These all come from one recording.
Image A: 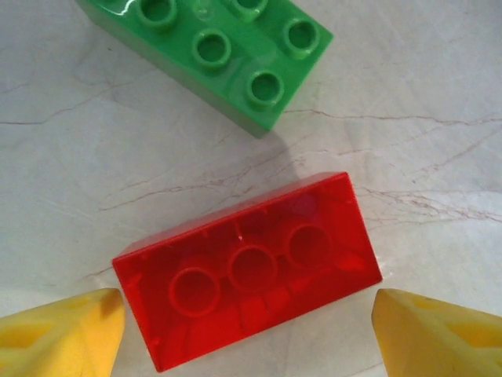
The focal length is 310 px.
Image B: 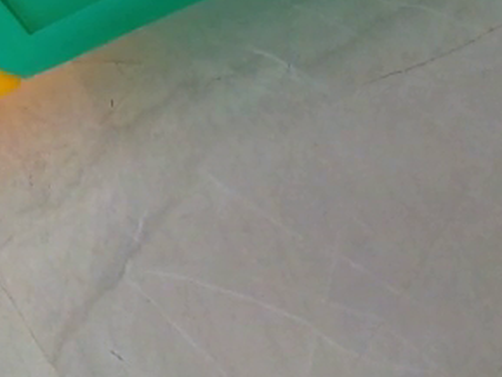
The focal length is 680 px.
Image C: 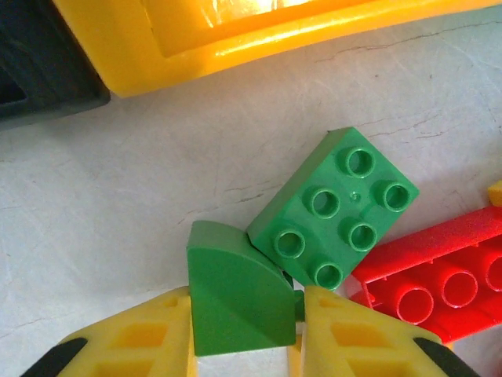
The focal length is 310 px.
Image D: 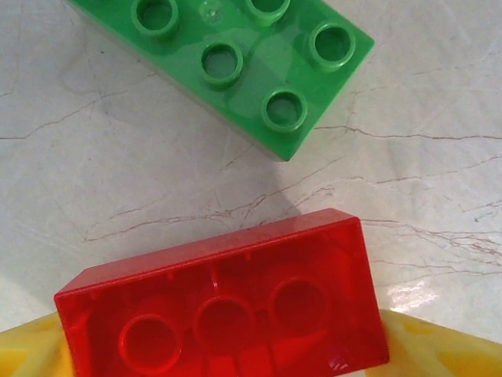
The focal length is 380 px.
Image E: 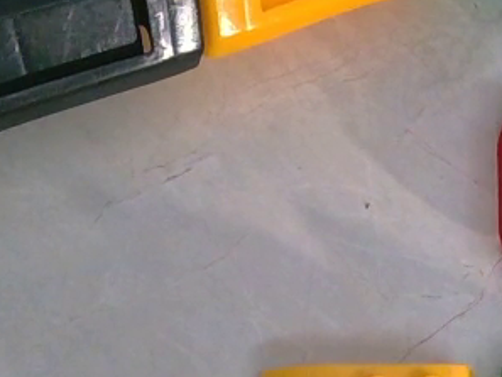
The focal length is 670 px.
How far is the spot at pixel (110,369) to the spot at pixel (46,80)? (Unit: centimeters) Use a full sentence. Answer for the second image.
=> From the spot at pixel (110,369) to the spot at pixel (46,80) it is 9.0 cm.
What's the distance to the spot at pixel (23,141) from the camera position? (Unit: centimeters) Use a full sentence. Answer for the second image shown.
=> Seen from the camera, the spot at pixel (23,141) lies at a depth of 22.1 cm.
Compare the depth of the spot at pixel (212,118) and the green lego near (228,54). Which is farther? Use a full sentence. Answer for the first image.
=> Checking the spot at pixel (212,118) against the green lego near (228,54), the farther from the camera turns out to be the spot at pixel (212,118).
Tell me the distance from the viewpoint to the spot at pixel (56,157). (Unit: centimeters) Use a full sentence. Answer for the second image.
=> The spot at pixel (56,157) appears at a camera distance of 21.2 cm.
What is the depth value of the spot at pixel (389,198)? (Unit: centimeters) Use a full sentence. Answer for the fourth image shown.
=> From the look of it, the spot at pixel (389,198) is 10.2 cm from the camera.
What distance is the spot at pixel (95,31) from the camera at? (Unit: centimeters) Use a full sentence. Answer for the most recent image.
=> In camera coordinates, the spot at pixel (95,31) has a depth of 15.5 cm.
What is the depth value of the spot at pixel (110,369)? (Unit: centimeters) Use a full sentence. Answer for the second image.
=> The spot at pixel (110,369) is at a depth of 19.3 cm.
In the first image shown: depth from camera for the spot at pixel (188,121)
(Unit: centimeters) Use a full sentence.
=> Measured from the camera, the spot at pixel (188,121) is 9.7 cm away.
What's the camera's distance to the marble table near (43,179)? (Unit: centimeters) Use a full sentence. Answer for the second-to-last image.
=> From the look of it, the marble table near (43,179) is 9.7 cm from the camera.
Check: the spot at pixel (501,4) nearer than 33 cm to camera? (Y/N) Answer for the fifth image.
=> Y
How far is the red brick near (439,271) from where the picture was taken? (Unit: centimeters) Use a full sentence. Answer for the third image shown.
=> Seen from the camera, the red brick near (439,271) lies at a depth of 10.0 cm.
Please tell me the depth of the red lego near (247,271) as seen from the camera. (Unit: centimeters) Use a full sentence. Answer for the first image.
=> Looking through the camera, the red lego near (247,271) is about 8.1 cm away.
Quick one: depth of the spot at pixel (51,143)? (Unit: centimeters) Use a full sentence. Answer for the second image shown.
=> The spot at pixel (51,143) is at a depth of 21.4 cm.
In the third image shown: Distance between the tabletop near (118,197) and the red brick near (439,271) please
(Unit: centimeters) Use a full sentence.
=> In the real scene, the tabletop near (118,197) and the red brick near (439,271) are separated by 11.2 cm, point to point.
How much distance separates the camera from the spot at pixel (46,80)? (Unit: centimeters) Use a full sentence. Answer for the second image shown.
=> The estimated depth of the spot at pixel (46,80) from the camera is 21.8 cm.
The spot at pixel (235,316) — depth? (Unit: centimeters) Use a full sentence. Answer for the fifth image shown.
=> The depth at the spot at pixel (235,316) is 18.3 cm.
